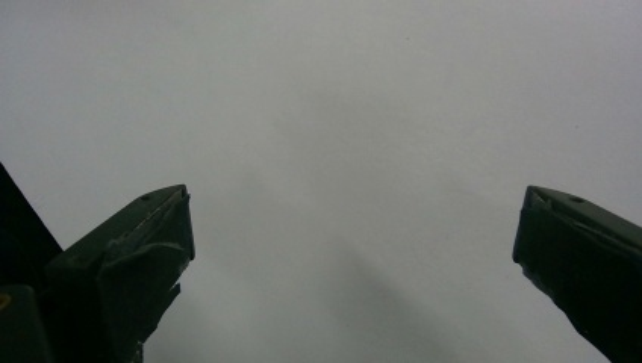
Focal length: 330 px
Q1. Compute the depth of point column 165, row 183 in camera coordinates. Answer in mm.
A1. Close to 170 mm.

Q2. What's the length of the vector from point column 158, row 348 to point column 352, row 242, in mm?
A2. I'd say 93 mm.

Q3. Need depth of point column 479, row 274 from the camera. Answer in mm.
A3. The depth is 149 mm.

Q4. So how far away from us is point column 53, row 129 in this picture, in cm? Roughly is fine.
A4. Maybe 19 cm.

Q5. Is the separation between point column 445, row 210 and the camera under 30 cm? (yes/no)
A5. yes

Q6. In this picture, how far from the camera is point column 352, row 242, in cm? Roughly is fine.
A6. Maybe 16 cm.

